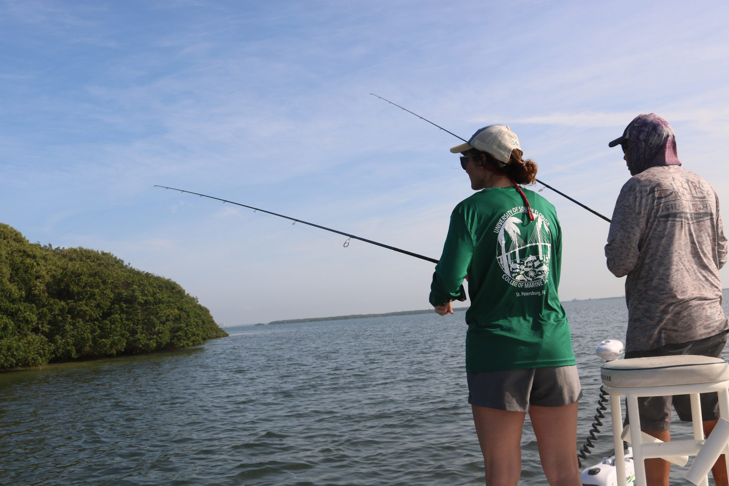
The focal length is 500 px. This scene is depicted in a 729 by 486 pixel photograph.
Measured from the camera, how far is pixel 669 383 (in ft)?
6.99

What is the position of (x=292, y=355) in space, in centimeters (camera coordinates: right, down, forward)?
(-430, 668, 2956)

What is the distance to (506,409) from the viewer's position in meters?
2.04

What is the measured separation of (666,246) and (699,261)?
0.72ft

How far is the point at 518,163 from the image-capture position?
7.62 ft

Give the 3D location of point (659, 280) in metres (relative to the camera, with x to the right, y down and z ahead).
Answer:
(1.53, 0.20, 2.59)

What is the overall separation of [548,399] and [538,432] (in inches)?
7.4

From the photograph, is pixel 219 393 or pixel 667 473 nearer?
pixel 667 473

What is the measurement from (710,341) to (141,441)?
31.1 ft

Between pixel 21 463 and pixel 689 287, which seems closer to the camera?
pixel 689 287

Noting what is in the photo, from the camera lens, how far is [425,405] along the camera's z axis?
34.6 ft

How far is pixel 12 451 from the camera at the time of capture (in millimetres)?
8695

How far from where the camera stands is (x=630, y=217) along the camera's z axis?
2641 millimetres

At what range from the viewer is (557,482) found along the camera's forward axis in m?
2.16

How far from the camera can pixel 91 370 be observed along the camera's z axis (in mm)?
24141

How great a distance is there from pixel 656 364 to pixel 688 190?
3.38 feet

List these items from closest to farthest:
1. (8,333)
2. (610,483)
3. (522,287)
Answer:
(522,287) → (610,483) → (8,333)

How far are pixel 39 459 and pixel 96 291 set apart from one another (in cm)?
2526

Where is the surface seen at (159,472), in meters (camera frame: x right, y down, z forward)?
(-2.99, 3.35, 7.28)

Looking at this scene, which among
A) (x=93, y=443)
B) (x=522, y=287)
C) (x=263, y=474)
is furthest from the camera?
(x=93, y=443)

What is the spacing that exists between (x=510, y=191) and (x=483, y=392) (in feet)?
2.95

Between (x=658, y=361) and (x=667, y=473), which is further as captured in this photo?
(x=667, y=473)

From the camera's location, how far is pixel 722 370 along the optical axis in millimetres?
2105
